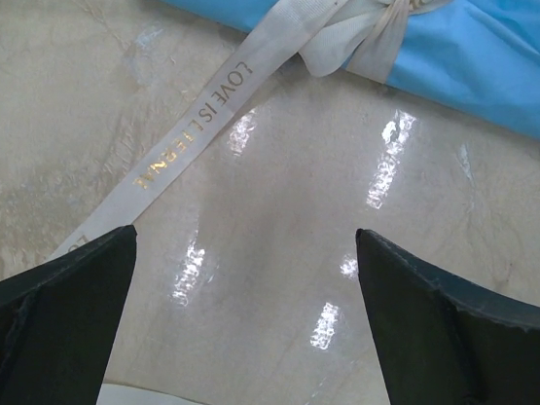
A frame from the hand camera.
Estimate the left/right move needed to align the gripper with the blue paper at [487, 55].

Right by 12.3 cm

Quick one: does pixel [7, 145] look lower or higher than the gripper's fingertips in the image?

Higher

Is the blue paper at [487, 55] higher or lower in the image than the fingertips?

Higher

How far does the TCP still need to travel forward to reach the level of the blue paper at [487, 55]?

9.3 cm

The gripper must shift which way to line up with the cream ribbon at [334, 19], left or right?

Right

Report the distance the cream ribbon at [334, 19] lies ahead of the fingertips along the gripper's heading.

10.3 cm

